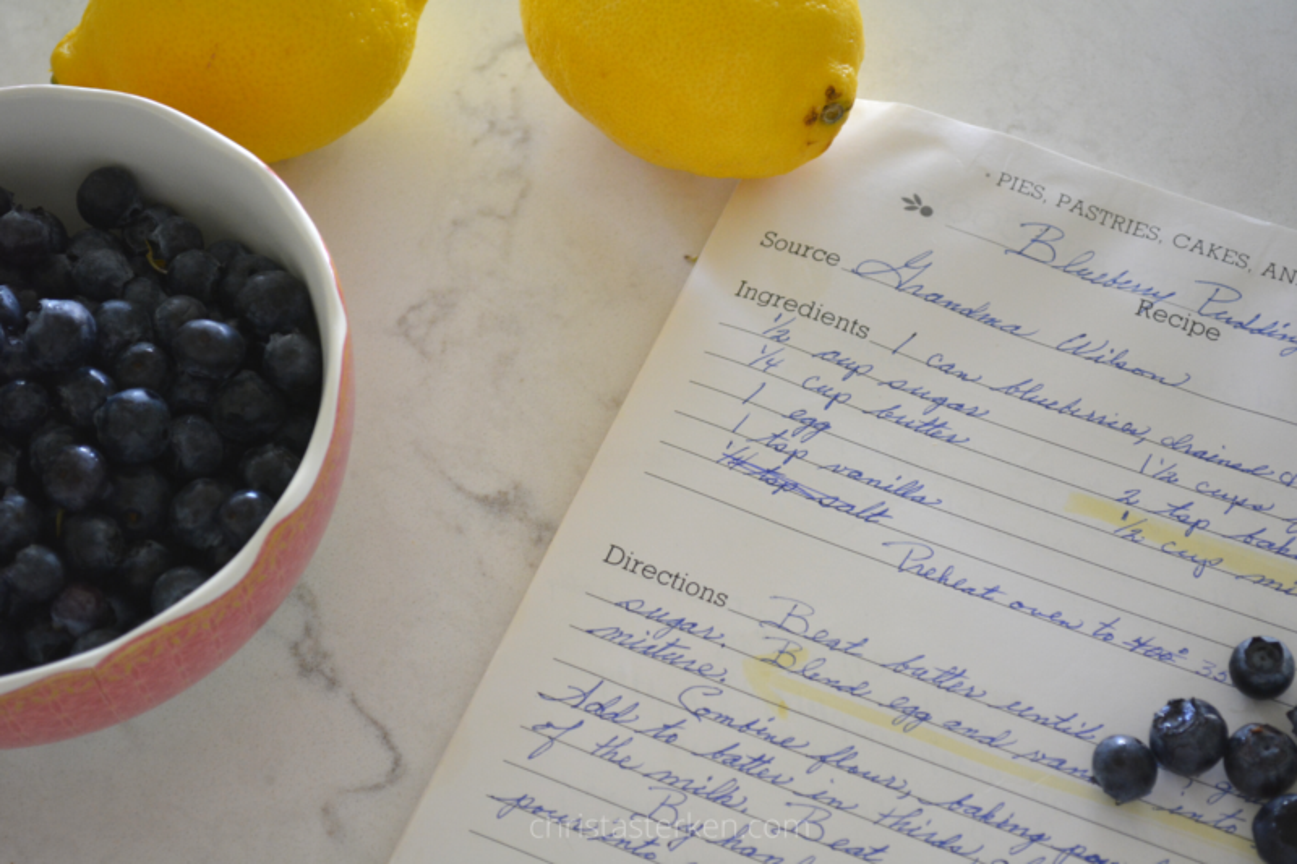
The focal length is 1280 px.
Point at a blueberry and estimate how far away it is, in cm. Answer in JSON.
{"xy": [1187, 736], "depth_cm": 22.5}
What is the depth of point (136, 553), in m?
0.198
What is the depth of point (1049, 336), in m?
0.256
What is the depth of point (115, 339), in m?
0.209
